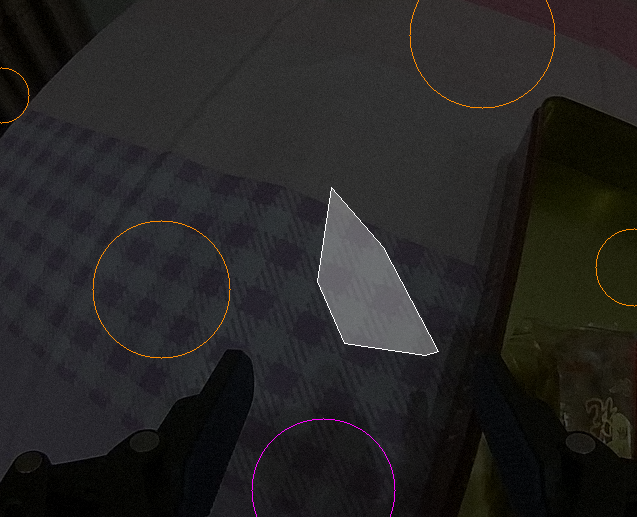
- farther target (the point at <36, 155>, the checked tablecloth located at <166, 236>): The point at <36, 155>.
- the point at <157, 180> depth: 225 mm.
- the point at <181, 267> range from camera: 200 mm.
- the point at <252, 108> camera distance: 243 mm.
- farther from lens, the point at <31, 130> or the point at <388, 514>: The point at <31, 130>.
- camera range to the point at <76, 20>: 723 mm.
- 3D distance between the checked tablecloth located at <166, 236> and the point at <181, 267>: 21 mm.
